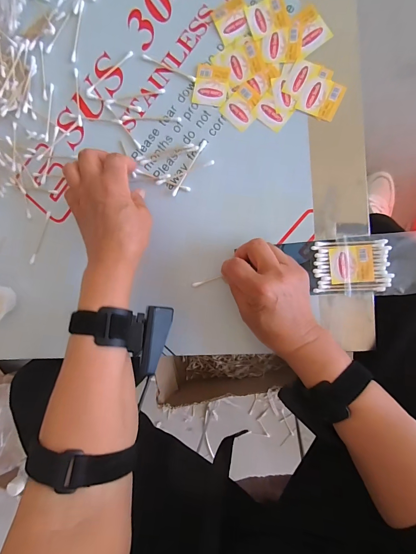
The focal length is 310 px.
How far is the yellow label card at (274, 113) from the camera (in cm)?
34.7
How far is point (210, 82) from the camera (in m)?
0.353
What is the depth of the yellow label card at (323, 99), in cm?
33.4
